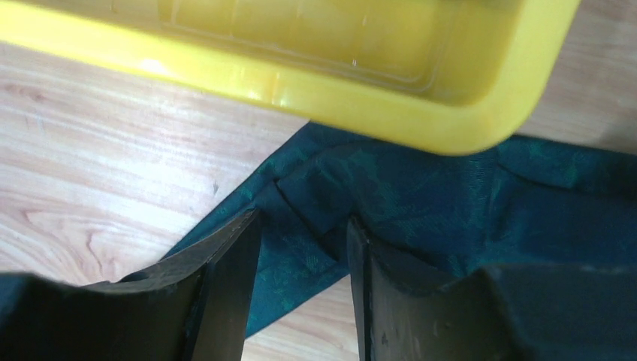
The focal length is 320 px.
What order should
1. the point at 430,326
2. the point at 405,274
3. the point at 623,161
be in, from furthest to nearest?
1. the point at 623,161
2. the point at 405,274
3. the point at 430,326

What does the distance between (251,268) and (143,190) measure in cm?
7.9

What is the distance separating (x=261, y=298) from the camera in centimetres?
16.3

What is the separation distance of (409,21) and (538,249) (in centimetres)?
11.2

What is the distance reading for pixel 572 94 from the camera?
12.8cm

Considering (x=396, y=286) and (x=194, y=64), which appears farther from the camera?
(x=194, y=64)

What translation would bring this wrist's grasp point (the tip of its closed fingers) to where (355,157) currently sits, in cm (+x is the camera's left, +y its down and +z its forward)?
(-2.3, -2.7, -1.2)

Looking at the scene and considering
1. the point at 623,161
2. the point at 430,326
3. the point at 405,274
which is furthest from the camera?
the point at 623,161

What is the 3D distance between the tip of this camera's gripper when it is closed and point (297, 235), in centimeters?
0.9

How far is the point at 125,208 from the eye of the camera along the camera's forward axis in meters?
0.17

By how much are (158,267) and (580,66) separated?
165 millimetres

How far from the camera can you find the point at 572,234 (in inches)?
5.33

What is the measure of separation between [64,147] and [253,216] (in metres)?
0.11

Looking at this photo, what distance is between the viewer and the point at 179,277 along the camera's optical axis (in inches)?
2.90

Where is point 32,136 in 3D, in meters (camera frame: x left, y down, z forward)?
(0.149, -0.022, 0.168)

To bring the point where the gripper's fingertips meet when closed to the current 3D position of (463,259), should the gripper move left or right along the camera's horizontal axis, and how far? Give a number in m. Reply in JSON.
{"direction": "right", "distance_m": 0.074}

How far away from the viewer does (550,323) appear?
3.0 cm

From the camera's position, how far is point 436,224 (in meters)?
0.14

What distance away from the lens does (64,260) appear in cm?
18.4

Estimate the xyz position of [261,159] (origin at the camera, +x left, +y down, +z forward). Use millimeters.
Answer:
(26, -9, 153)

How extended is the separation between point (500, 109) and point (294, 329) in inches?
5.75

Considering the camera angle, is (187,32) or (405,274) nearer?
(405,274)

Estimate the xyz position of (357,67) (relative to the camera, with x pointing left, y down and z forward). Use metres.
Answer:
(-0.018, -0.047, 0.136)

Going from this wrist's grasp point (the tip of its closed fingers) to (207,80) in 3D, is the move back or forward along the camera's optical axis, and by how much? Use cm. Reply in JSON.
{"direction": "back", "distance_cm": 6.1}

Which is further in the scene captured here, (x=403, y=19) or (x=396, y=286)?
(x=403, y=19)

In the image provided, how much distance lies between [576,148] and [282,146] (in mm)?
124

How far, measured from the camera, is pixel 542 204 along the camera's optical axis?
13.6 centimetres
